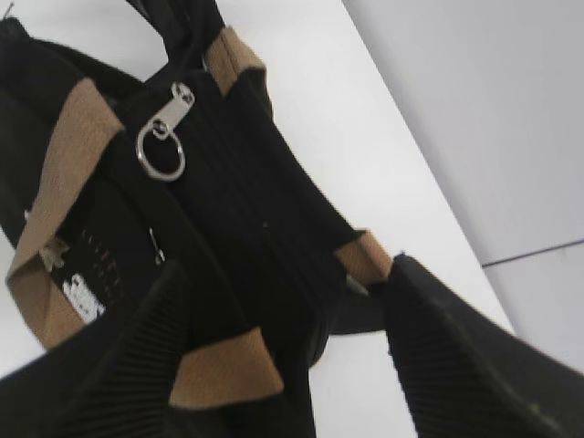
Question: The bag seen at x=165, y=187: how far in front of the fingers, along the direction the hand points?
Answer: About 7.8 cm along the axis.

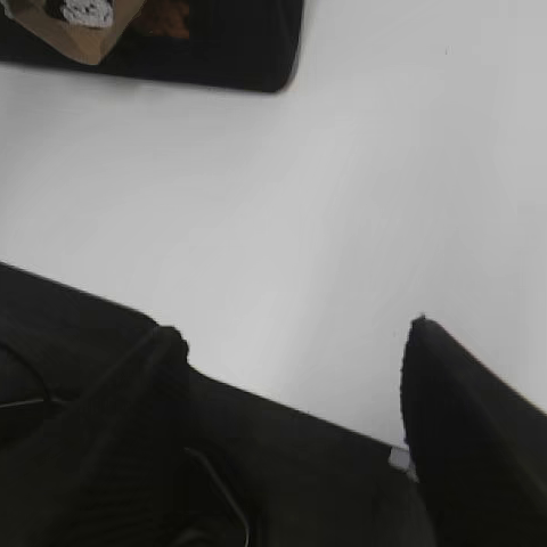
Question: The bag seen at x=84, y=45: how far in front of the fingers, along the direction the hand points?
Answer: About 29.9 cm along the axis.

